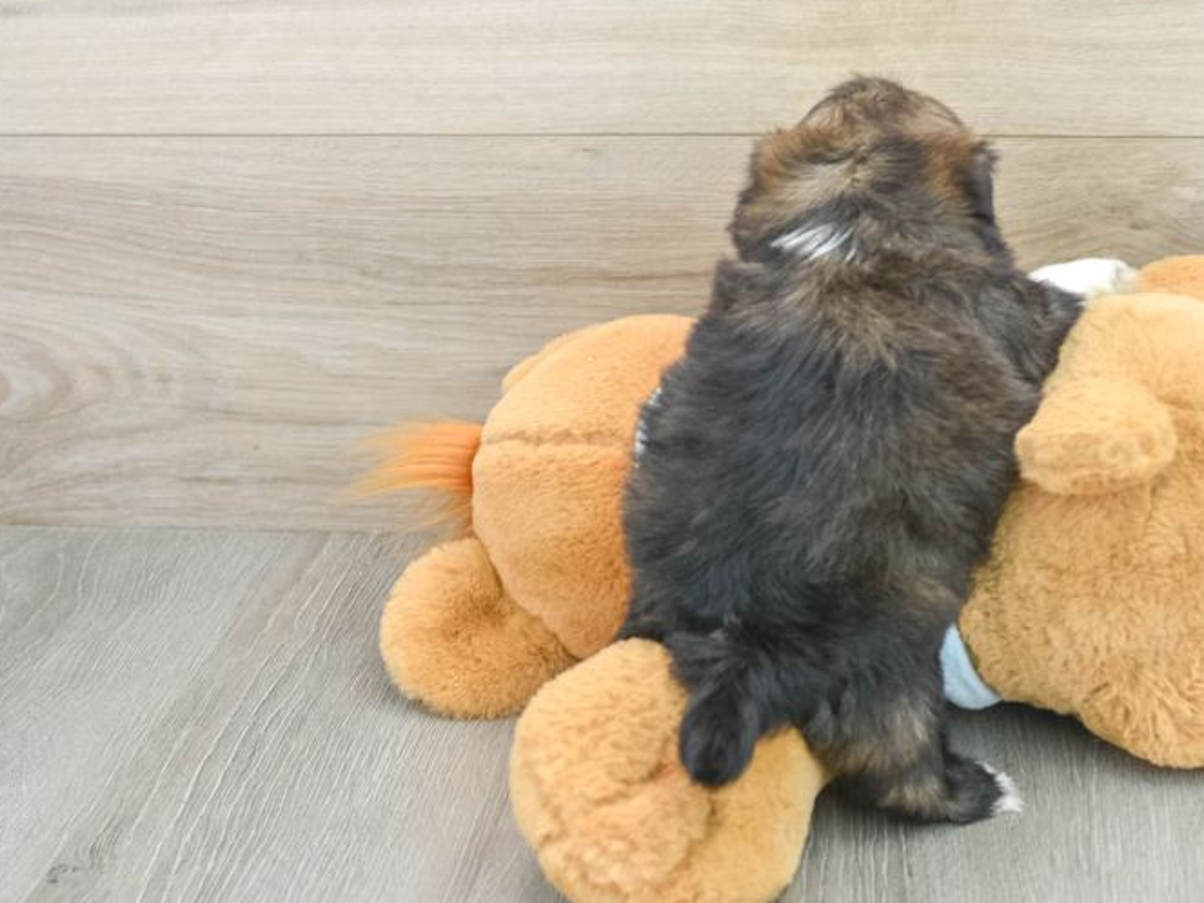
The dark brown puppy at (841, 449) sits 25.2in from the camera.
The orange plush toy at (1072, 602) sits 27.0in from the camera.
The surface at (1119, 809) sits 28.0in from the camera.
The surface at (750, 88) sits 32.6in from the camera.
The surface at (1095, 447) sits 25.0in from the camera.
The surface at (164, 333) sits 36.0in from the camera.
